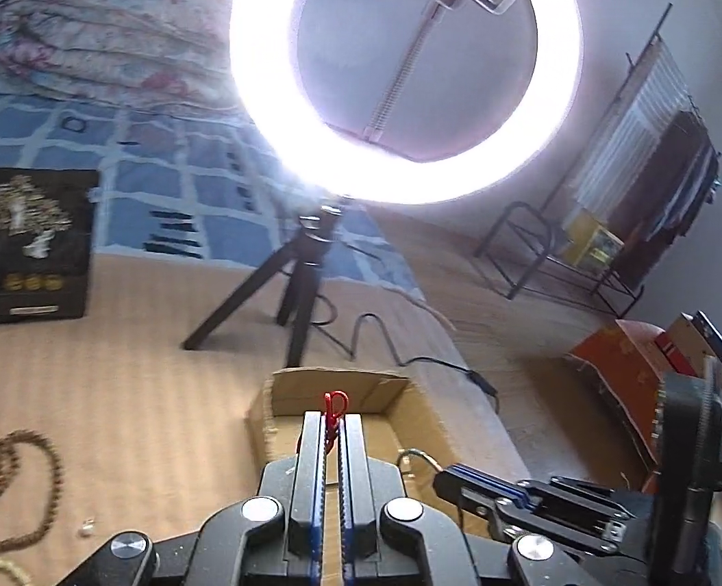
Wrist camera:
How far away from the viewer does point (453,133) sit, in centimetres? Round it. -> 31cm
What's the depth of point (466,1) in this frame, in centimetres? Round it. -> 23cm
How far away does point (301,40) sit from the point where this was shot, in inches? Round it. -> 9in
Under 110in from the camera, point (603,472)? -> yes
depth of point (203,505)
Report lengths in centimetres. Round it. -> 28cm
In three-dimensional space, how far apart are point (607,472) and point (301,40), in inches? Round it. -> 60in
